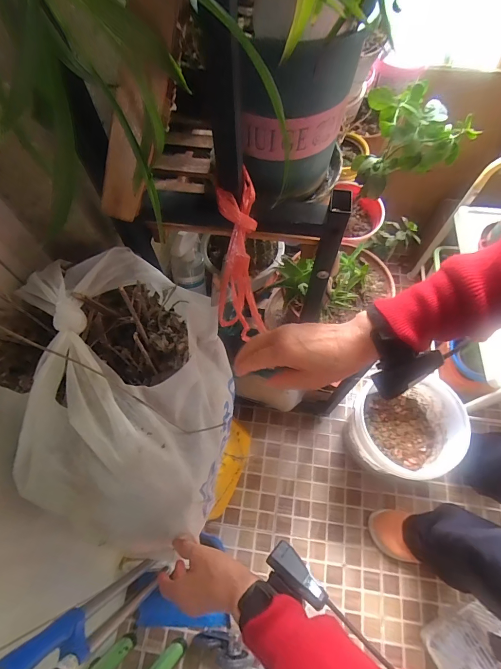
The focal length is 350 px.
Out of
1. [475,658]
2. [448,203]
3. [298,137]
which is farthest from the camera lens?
[448,203]

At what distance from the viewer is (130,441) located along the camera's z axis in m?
0.325

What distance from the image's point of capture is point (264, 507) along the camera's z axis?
42.38 inches

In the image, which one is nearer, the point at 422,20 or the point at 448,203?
the point at 422,20

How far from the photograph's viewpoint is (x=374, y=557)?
39.91 inches

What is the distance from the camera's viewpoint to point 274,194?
0.431 m

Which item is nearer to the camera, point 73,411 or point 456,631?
point 73,411

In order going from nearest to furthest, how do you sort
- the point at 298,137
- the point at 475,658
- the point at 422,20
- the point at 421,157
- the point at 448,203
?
1. the point at 298,137
2. the point at 421,157
3. the point at 422,20
4. the point at 475,658
5. the point at 448,203

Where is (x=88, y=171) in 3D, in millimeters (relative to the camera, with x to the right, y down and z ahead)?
(-159, -160, 339)

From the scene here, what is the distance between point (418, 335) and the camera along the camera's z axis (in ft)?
1.051

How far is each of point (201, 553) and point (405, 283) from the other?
1297 mm

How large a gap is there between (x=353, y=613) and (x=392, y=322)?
101.9 cm

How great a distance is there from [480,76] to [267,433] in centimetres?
113.2

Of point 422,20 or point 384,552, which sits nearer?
point 422,20

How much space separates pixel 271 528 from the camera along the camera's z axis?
41.41 inches

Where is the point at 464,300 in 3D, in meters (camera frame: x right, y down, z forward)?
(0.190, -0.030, 0.307)

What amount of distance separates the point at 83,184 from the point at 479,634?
1.348m

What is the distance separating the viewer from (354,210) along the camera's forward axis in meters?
0.806

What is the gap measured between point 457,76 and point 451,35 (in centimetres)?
8.4

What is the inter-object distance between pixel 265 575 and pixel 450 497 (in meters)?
0.610

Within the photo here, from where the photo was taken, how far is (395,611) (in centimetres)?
95.7

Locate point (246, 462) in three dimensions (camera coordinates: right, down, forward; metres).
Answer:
(-0.012, 0.418, 1.127)

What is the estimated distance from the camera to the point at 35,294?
38.8 centimetres
